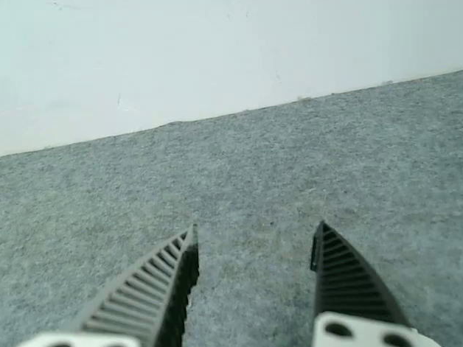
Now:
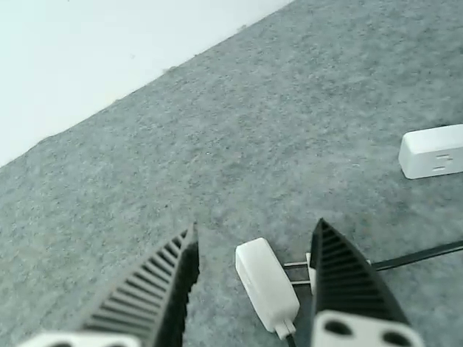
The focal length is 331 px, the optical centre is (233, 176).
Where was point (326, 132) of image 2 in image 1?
[458, 216]
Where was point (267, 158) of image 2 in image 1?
[386, 217]
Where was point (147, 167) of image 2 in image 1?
[261, 181]
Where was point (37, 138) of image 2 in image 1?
[169, 120]
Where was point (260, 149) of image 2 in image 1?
[380, 205]
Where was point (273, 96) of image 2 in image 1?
[406, 159]
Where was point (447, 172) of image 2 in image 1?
out of view
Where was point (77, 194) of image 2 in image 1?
[191, 181]
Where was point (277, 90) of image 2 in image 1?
[411, 154]
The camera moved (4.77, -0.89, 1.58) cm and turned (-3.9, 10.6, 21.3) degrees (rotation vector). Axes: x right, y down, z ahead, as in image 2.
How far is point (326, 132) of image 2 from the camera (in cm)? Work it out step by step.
Match in image 1: (458, 216)
Lens distortion: small
Without the rotation = (458, 216) rotated by (3.9, -10.6, -21.3) degrees = (374, 125)
Parallax in x = 374 − 326 = 48 px
Pixels from centre = 374 − 233 = 141 px
Depth = (focal length × move right − pixels from centre × move ahead) / parallax = (331 × 4.77 − 141 × 1.58) / 48 = (1578.87 − 222.78) / 48 = 1356.09 / 48 = 28.3 cm
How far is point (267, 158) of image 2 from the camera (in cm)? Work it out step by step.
Match in image 1: (386, 217)
Lens distortion: small
Without the rotation = (386, 217) rotated by (3.9, -10.6, -21.3) degrees = (318, 149)
Parallax in x = 318 − 267 = 51 px
Pixels from centre = 318 − 233 = 85 px
Depth = (focal length × move right − pixels from centre × move ahead) / parallax = (331 × 4.77 − 85 × 1.58) / 51 = (1578.87 − 134.3) / 51 = 1444.57 / 51 = 28.3 cm
